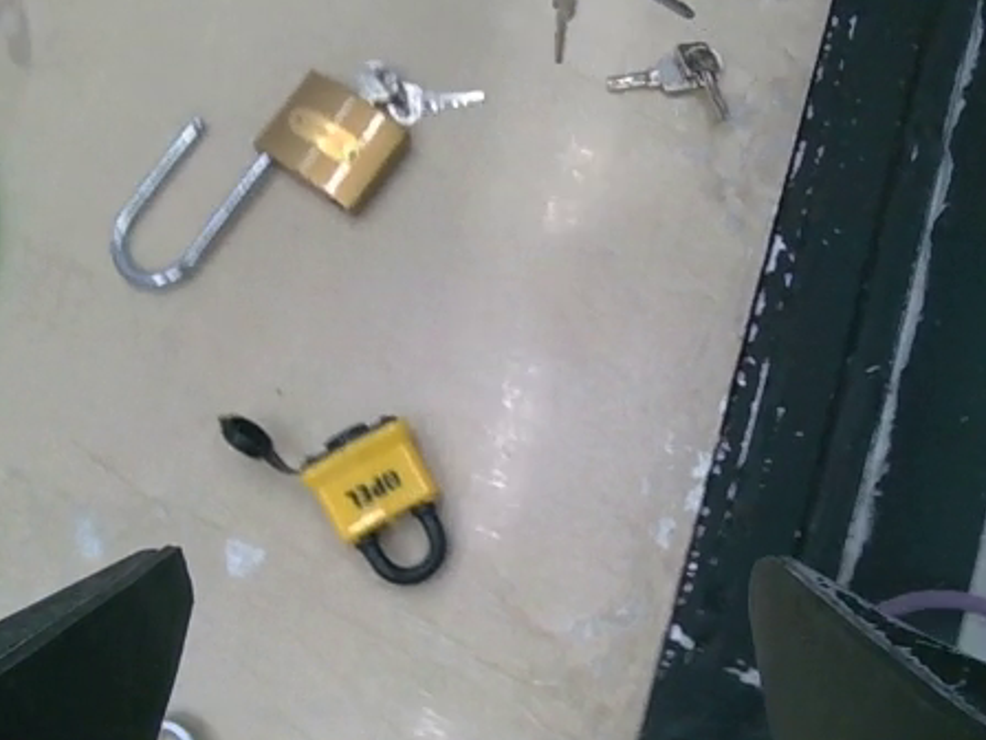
Operator: To tow the small yellow padlock seen at (368, 481) over to the key seen at (562, 3), which way should the robot drag it, left or right?
Robot: right
Operator: Which way do you tap the key seen at (562, 3), right or left in this view, to close the gap between it and the small yellow padlock seen at (368, 481)?
Robot: left
Operator: Where, left or right, would the brass padlock seen at (335, 142) be in a top-bottom flipped copy of the picture?
Robot: left
Operator: Counting pixel rows from the top of the image, which of the brass padlock seen at (335, 142) or the key seen at (562, 3) has the lower row index?
Robot: the key
Operator: Cutting away the image from the top down, is the brass padlock seen at (335, 142) gone before the key seen at (562, 3)?
Robot: no
